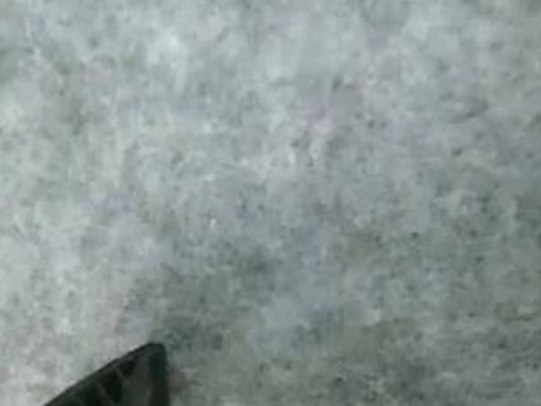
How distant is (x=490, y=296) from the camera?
0.407 ft

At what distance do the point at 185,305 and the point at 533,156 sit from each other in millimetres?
56

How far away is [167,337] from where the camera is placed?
121 millimetres

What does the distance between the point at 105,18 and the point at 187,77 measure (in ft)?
0.04

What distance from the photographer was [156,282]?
4.69 inches

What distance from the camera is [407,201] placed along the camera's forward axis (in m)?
0.12

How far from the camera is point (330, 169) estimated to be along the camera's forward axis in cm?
11.8

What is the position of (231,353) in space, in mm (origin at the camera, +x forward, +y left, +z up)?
(122, 6, -23)

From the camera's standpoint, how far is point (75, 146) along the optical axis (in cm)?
11.4

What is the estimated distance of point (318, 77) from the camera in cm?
11.5

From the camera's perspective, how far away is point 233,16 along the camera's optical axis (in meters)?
0.11

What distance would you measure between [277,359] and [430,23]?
54mm

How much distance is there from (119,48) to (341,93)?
0.105 ft

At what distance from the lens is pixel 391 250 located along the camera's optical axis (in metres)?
0.12

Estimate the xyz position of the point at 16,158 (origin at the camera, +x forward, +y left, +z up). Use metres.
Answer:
(0.114, 0.036, 0.006)

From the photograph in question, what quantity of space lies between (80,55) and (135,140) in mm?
14

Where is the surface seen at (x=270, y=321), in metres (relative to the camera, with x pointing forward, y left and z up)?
(0.122, 0.000, -0.018)
